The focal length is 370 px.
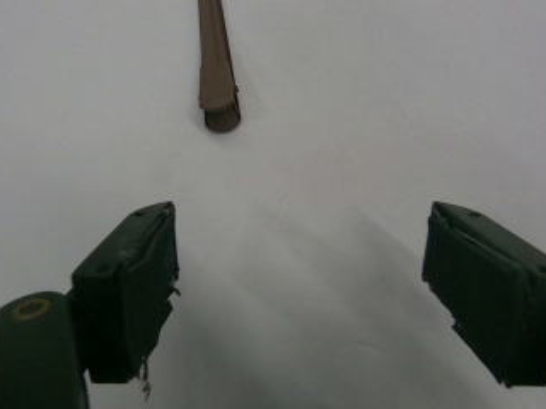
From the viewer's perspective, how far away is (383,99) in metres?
0.136

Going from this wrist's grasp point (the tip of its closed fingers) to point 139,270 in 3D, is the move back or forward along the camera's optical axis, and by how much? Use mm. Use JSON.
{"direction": "back", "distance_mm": 42}

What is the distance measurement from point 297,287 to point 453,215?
5.7 cm

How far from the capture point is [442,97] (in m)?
0.135

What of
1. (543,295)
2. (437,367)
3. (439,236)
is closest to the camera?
(543,295)

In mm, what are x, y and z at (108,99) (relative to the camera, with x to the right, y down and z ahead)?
(-64, -41, 144)

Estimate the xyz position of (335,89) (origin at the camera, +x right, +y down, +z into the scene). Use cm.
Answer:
(2.3, -4.3, 13.8)

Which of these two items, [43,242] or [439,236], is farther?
[43,242]

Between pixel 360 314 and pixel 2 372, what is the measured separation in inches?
3.86

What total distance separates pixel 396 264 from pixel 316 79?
7.4 centimetres

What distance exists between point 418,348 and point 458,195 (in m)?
0.053

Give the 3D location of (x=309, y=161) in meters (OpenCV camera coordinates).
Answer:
(0.013, -0.016, 0.133)

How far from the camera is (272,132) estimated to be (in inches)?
5.38

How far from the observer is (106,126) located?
14.2 cm

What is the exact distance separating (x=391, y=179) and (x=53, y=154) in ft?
0.414

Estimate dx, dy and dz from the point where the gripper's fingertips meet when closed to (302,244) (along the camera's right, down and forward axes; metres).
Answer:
(0.003, 0.007, 0.015)

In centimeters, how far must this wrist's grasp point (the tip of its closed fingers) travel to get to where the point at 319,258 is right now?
2.0

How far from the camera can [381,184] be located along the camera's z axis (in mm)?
130

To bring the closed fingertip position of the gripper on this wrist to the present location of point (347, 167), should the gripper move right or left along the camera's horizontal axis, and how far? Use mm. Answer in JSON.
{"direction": "right", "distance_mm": 19}

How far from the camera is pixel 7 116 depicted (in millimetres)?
145

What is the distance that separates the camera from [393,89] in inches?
5.39

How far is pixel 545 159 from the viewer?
0.128 m

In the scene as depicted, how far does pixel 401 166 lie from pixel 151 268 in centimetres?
9.3

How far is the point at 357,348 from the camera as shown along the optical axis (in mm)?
120

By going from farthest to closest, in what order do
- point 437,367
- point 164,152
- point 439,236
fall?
1. point 164,152
2. point 437,367
3. point 439,236

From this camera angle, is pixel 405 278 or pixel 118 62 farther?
pixel 118 62

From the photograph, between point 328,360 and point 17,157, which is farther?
point 17,157
